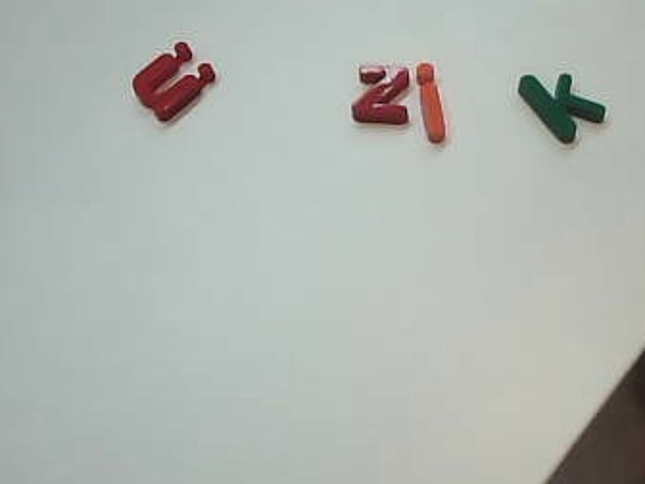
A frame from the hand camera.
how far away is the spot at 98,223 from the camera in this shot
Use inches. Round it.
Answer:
About 13 in
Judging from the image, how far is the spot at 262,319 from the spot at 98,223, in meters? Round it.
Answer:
About 0.07 m
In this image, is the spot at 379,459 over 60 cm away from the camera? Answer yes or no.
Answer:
No
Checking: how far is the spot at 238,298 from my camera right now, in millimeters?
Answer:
About 321 mm
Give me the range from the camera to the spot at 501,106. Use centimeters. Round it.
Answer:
About 34 cm
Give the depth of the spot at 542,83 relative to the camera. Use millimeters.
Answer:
About 338 mm
